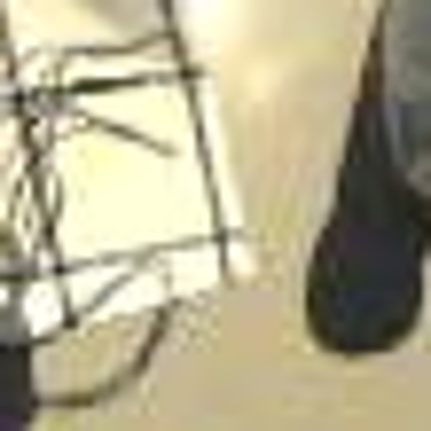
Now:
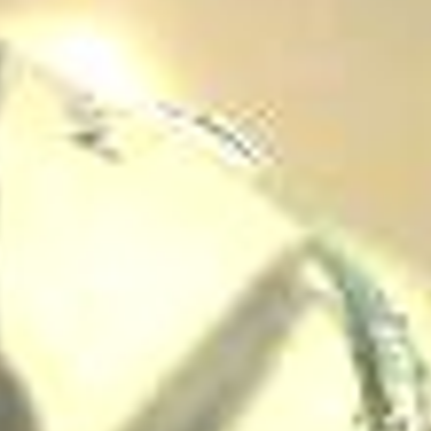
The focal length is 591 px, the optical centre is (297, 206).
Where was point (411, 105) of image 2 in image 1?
out of view
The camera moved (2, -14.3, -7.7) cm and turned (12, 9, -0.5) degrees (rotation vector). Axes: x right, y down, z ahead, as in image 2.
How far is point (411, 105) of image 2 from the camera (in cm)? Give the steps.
Same point in image 1: out of view, so can't triangulate
Estimated depth: about 40.6 cm
